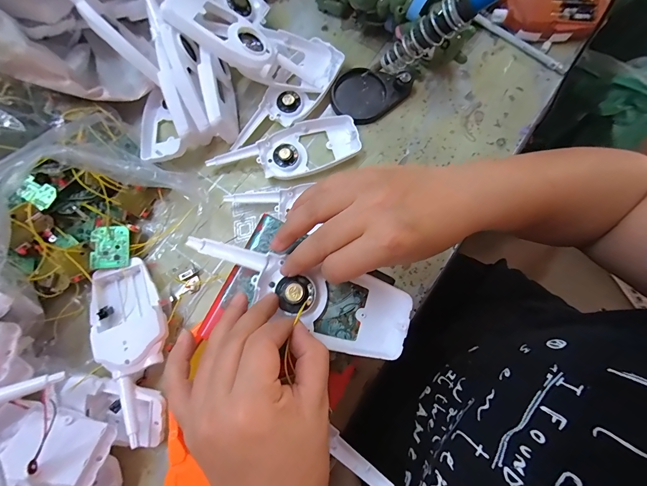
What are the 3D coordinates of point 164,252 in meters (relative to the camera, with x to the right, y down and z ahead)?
(-0.172, 0.010, 0.338)

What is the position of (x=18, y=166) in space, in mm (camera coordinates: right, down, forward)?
(-234, -58, 240)

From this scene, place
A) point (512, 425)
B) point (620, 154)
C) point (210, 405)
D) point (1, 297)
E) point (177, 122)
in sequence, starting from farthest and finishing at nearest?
point (177, 122) > point (620, 154) > point (1, 297) > point (512, 425) > point (210, 405)

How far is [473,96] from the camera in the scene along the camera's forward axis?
0.371 metres

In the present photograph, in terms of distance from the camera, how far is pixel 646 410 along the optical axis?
0.531 feet

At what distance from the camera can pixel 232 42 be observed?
0.311m

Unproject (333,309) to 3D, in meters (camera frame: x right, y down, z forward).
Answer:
(0.007, 0.050, 0.236)

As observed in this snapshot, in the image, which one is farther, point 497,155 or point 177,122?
point 497,155

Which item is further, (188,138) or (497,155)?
(497,155)

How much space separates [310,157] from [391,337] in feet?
0.730

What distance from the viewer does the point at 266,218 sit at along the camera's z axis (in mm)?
251

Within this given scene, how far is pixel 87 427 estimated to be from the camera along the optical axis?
0.265 m

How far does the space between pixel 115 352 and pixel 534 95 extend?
526mm

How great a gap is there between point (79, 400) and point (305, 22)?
48.1cm

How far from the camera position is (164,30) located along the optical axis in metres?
0.298

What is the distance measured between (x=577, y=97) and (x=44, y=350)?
0.905m

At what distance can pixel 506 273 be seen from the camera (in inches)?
19.04

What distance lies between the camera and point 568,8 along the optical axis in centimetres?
36.1

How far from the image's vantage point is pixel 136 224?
0.343 meters

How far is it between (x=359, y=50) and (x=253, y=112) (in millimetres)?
152

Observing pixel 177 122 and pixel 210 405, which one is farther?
pixel 177 122

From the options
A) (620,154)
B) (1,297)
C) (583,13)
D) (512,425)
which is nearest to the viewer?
(512,425)

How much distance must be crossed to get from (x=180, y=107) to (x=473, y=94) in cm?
33.0
